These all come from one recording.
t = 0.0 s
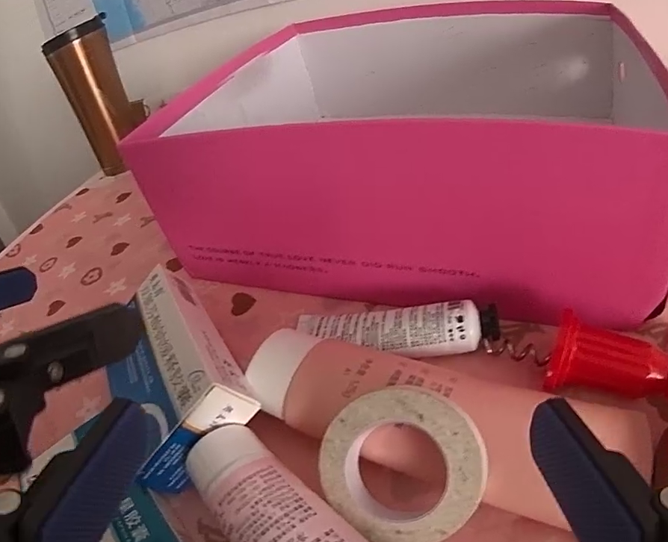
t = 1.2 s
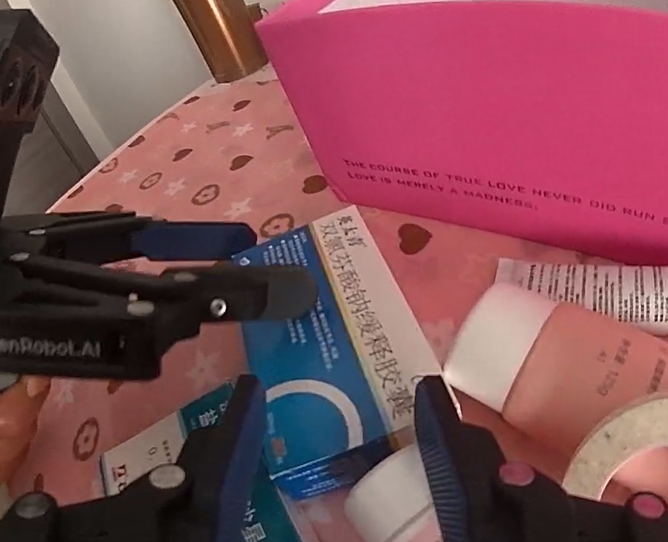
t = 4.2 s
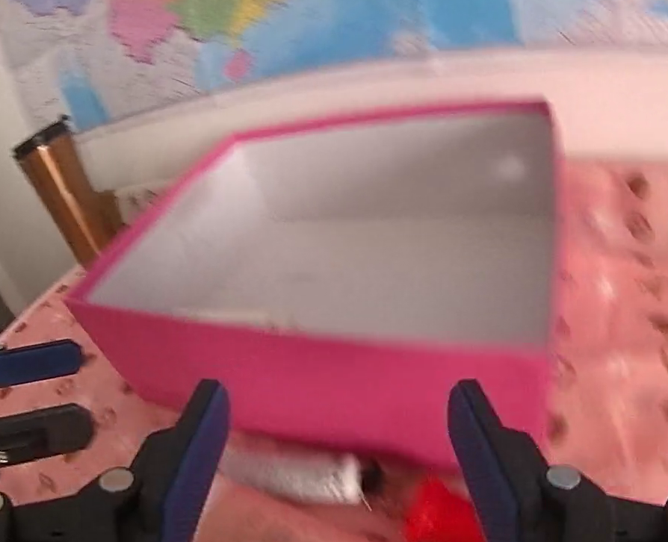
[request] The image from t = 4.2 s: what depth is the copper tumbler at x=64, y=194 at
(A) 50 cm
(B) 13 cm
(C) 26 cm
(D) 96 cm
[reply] A
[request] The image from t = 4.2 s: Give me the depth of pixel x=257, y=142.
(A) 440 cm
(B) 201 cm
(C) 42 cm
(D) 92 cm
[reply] C
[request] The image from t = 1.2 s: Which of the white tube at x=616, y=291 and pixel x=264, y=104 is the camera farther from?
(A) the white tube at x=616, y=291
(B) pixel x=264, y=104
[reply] B
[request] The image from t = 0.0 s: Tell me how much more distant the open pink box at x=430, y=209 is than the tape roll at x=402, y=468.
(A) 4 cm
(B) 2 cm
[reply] A
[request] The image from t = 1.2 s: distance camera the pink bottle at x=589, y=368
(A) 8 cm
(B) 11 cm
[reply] B
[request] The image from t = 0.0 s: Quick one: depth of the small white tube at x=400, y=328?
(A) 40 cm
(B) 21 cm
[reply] B
